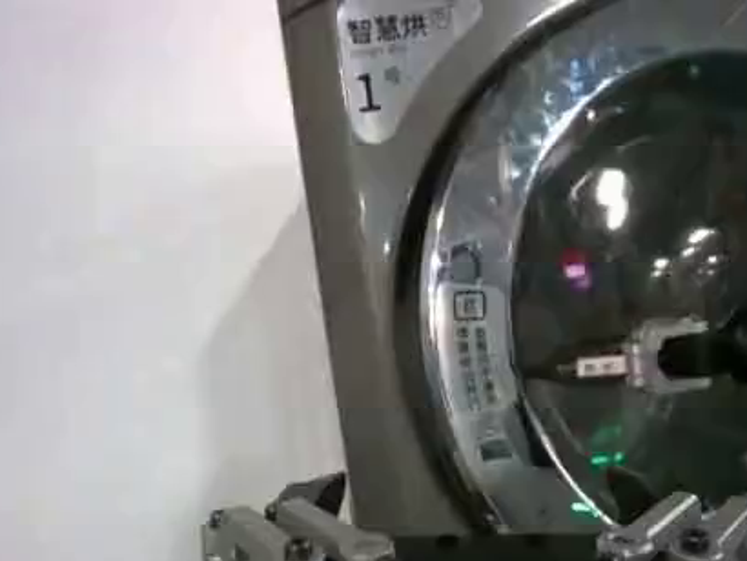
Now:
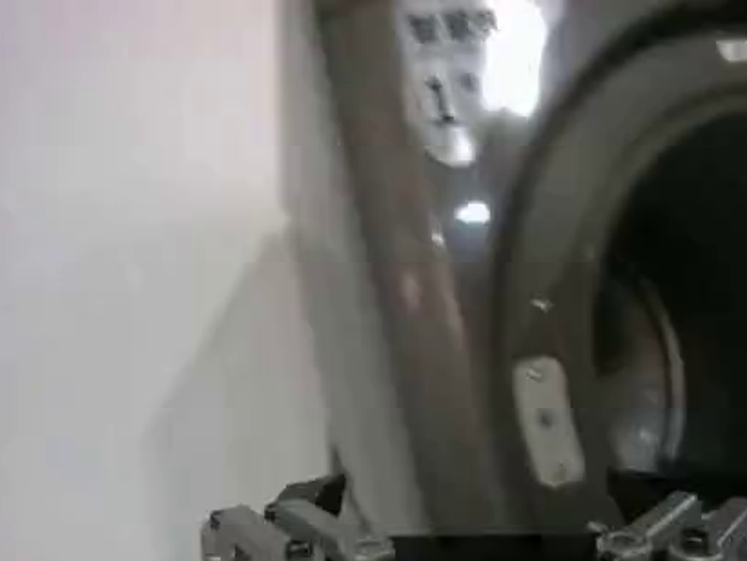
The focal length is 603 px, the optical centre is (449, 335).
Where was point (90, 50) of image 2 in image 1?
[170, 23]
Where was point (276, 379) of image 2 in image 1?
[309, 321]
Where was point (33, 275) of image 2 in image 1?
[116, 218]
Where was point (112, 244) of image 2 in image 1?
[179, 195]
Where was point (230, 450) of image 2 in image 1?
[266, 378]
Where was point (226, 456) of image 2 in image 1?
[263, 383]
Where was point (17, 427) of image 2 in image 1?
[98, 343]
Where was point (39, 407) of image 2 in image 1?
[115, 328]
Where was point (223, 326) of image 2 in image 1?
[267, 272]
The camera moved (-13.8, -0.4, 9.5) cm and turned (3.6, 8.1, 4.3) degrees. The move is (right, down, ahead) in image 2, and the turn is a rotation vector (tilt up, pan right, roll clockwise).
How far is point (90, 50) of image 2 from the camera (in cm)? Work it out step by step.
Match in image 1: (170, 23)
Lens distortion: small
Corrected for the turn = (170, 23) rotated by (-3.6, -8.1, -4.3) degrees = (46, 72)
Parallax in x = 46 − 90 = -44 px
Pixels from centre = 46 − 449 = -403 px
Depth = (focal length × move right − pixels from centre × move ahead) ÷ parallax = (603 × (-13.8) − (-403) × 9.5) ÷ (-44) = (-8321.4 − (-3828.5)) ÷ (-44) = -4492.9 ÷ (-44) = 102.1 cm
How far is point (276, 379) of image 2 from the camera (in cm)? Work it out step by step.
Match in image 1: (309, 321)
Lens distortion: small
Corrected for the turn = (309, 321) rotated by (-3.6, -8.1, -4.3) degrees = (216, 373)
Parallax in x = 216 − 276 = -60 px
Pixels from centre = 216 − 449 = -233 px
Depth = (focal length × move right − pixels from centre × move ahead) ÷ parallax = (603 × (-13.8) − (-233) × 9.5) ÷ (-60) = (-8321.4 − (-2213.5)) ÷ (-60) = -6107.9 ÷ (-60) = 101.8 cm
